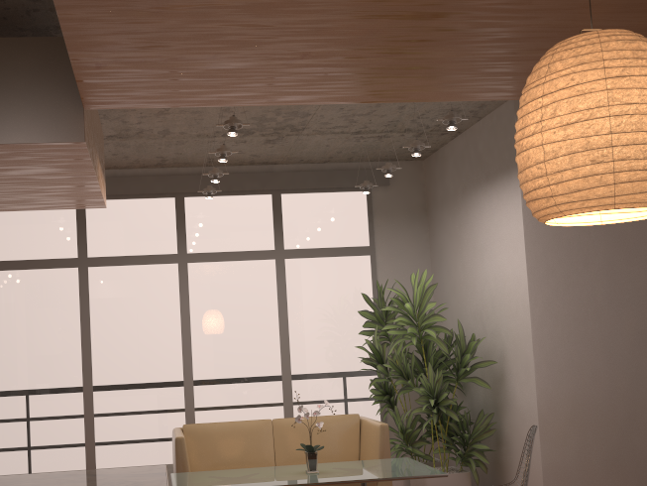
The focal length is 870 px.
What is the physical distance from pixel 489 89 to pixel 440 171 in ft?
14.1

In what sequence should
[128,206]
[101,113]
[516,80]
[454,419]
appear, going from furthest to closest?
[128,206] > [454,419] > [101,113] > [516,80]

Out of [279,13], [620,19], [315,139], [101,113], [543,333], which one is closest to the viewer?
[279,13]

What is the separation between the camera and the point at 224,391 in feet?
29.2

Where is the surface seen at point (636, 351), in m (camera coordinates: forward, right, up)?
(4.28, 1.48, -0.52)

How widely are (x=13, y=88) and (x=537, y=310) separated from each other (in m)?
3.24

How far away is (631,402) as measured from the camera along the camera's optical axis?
4.33 metres

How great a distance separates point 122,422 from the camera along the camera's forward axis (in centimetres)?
865

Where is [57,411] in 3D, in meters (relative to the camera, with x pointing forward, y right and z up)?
(8.54, -2.67, -1.69)

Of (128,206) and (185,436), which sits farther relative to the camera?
(128,206)

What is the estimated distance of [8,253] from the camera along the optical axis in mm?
8639

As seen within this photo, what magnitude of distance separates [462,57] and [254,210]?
5.18 metres

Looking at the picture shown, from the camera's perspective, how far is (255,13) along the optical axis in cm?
347

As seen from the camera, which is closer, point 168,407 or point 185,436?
point 185,436

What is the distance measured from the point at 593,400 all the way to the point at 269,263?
4.91 metres

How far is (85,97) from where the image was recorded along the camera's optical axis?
4.39 meters

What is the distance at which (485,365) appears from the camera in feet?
25.0

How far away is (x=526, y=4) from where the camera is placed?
3.62m

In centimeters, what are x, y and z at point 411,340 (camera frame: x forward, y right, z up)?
(751, 75, -83)

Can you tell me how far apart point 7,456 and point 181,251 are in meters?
2.70

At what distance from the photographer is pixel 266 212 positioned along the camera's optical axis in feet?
30.2

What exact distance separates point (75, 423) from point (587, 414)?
5.51m

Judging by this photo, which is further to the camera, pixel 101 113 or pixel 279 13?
pixel 101 113
